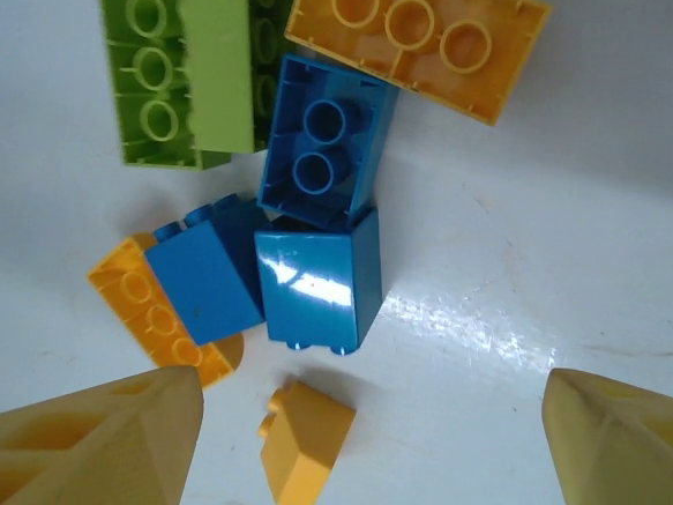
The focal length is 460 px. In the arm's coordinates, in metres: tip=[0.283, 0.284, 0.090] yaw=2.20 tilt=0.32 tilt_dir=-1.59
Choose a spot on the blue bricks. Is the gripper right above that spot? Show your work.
Blue bricks: pixel (318, 284)
Spot straight below the gripper: (424, 268)
Gap right in the image ≈ -0.028 m
Gap up in the image ≈ 0.003 m
Image right, in the arm's axes = (cos(yaw), sin(yaw)) = (cos(2.20), sin(2.20)) = (-0.589, 0.808)
Image up, in the arm's axes = (-sin(yaw), cos(yaw)) = (-0.808, -0.589)
Move = gap right * image right + gap up * image up = -0.028 * (-0.589, 0.808) + 0.003 * (-0.808, -0.589) = (0.014, -0.024) m
Goal = tip + move = (0.283, 0.284) + (0.014, -0.024) = (0.297, 0.260) m
Distance to move = sqrt(0.014^2 + (-0.024)^2) = 0.028 m
Lined up (within 0.02 m)? 0.028 >= 0.02, so no
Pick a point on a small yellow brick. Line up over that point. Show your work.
Small yellow brick: pixel (306, 443)
Spot straight below the gripper: (424, 268)
Gap right in the image ≈ -0.038 m
Gap up in the image ≈ -0.064 m
Image right, in the arm's axes = (cos(yaw), sin(yaw)) = (cos(2.20), sin(2.20)) = (-0.589, 0.808)
Image up, in the arm's axes = (-sin(yaw), cos(yaw)) = (-0.808, -0.589)
Move = gap right * image right + gap up * image up = -0.038 * (-0.589, 0.808) + (-0.064) * (-0.808, -0.589) = (0.074, 0.007) m
Goal = tip + move = (0.283, 0.284) + (0.074, 0.007) = (0.357, 0.291) m
Distance to move = sqrt(0.074^2 + 0.007^2) = 0.074 m
Lined up before the move (within 0.02 m)? 0.074 >= 0.02, so no
